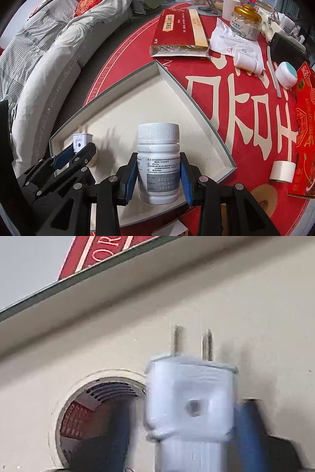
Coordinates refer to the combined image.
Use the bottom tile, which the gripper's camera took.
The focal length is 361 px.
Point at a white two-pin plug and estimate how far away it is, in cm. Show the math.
Pixel: (190, 418)
Edge pixels: (144, 402), (235, 409)
Size in the image = sqrt((235 - 144)**2 + (409 - 402)**2) = 91 px
Real size ~ 2.9 cm
Depth = focal length * real size / size in the image = 361 * 2.9 / 91 = 11.5 cm
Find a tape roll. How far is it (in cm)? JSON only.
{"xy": [78, 419], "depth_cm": 13.7}
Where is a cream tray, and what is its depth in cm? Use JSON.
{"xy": [310, 295], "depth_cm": 18.1}
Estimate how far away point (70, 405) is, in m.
0.133
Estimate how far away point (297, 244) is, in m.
0.192
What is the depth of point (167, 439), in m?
0.108
